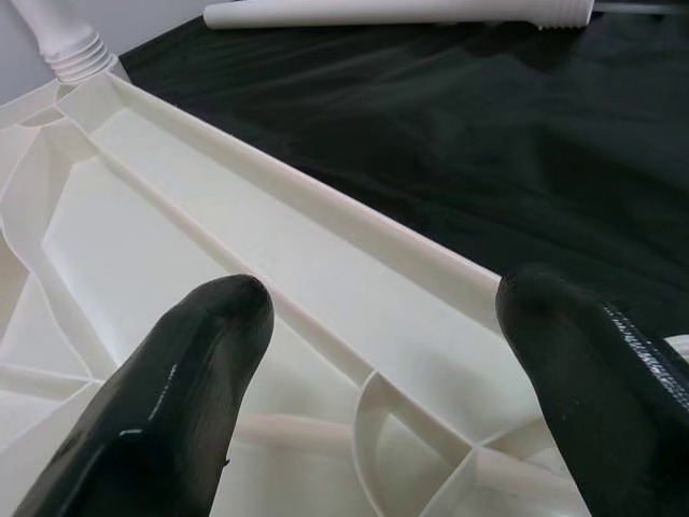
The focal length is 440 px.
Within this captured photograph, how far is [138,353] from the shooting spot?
0.07 m

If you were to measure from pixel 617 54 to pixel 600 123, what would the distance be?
9.7 cm

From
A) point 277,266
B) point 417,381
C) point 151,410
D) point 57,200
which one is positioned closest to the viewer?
point 151,410

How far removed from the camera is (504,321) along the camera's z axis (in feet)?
0.32

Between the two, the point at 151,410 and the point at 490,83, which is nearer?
the point at 151,410

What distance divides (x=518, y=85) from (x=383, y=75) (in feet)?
0.36

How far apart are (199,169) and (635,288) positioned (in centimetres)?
23.3

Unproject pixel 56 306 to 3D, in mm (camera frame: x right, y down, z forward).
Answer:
(-141, 23, 211)

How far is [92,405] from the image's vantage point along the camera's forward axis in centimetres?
6.1

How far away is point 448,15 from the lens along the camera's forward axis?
1.201 ft

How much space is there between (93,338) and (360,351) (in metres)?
0.12

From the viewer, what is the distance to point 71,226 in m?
0.26

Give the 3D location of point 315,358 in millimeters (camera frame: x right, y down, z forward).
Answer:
(-11, 37, 162)

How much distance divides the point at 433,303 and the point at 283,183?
104 millimetres

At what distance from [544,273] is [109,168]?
0.986ft

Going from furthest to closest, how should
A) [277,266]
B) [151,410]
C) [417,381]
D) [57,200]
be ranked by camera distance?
[57,200] → [277,266] → [417,381] → [151,410]

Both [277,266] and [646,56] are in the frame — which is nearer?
[277,266]

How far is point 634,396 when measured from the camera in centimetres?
6.1

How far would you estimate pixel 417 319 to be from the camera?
162 millimetres

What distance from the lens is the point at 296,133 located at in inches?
12.32

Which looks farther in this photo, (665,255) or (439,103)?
(439,103)

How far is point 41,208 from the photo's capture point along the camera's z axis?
0.879ft

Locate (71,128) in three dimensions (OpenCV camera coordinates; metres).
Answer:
(-0.200, -0.095, 0.315)
